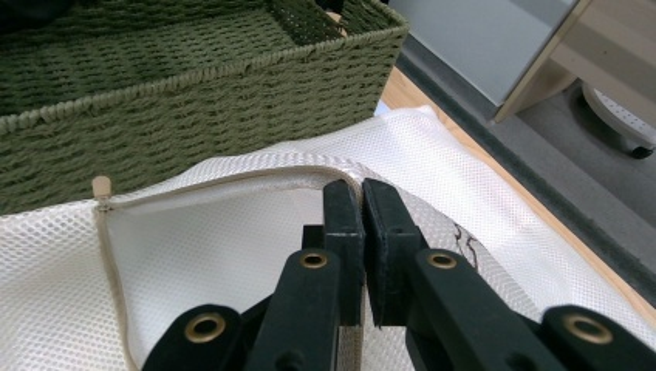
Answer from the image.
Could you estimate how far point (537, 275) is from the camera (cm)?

30.7 centimeters or so.

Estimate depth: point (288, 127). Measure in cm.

Looks like 32.3 centimeters.

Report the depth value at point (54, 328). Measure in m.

Somewhere near 0.215 meters.

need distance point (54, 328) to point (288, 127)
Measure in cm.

Around 23.0 centimeters.

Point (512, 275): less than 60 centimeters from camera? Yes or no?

Yes.

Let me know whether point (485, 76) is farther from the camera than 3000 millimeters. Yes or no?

No.

